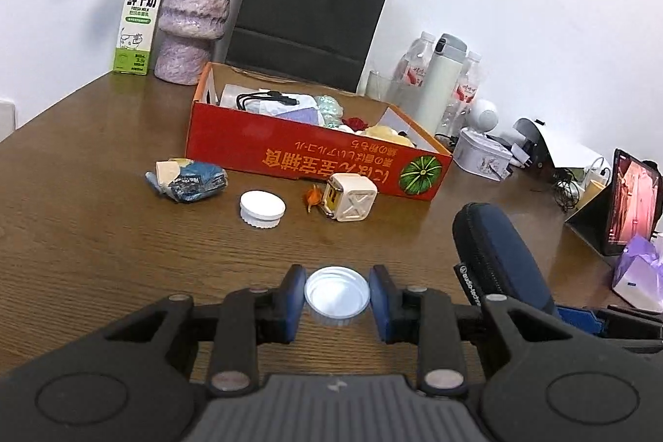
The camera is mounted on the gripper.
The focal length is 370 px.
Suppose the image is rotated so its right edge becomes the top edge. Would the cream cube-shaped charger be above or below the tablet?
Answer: below
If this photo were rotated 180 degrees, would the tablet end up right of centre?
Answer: no
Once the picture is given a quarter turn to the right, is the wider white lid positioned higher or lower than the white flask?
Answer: higher
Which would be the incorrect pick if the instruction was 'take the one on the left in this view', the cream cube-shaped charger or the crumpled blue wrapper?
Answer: the cream cube-shaped charger
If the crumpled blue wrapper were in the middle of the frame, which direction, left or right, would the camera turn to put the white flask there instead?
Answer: right
